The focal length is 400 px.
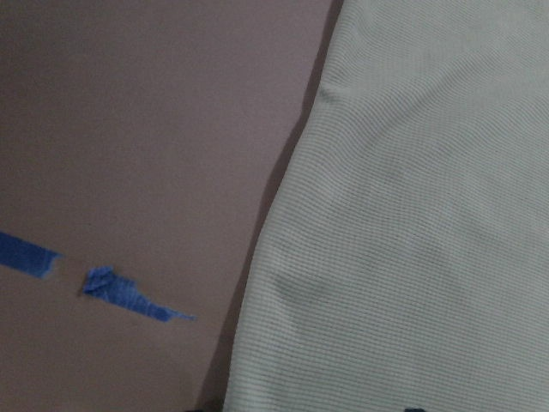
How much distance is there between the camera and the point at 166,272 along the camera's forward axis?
15.4 centimetres

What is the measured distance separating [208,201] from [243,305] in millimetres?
45

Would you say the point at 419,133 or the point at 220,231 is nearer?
the point at 220,231

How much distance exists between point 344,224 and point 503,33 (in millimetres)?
162

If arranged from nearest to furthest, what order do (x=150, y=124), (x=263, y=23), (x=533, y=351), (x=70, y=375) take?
(x=70, y=375) → (x=150, y=124) → (x=263, y=23) → (x=533, y=351)

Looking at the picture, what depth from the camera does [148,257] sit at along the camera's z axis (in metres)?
0.15

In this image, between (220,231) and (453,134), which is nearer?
(220,231)

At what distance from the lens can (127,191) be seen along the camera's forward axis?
0.15 metres

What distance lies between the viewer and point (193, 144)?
0.17 metres

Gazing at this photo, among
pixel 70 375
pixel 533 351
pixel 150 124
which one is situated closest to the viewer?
pixel 70 375

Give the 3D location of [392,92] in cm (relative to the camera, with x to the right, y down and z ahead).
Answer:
(5.9, -5.8, 20.0)

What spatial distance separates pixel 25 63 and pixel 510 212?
0.24 meters

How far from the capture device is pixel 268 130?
17.7 cm

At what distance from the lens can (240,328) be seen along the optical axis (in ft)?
0.52

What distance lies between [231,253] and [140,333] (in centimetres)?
4.5

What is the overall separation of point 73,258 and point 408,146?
15.9 cm

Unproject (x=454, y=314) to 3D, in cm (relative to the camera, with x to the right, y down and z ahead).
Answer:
(8.8, 5.2, 19.5)

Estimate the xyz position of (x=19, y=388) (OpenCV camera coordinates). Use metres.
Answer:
(-0.085, 0.060, 0.132)

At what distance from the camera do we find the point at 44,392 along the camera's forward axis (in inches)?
5.30

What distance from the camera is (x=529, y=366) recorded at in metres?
0.20

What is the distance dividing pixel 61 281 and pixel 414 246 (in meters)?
0.15

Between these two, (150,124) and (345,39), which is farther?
(345,39)

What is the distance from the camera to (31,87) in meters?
0.15
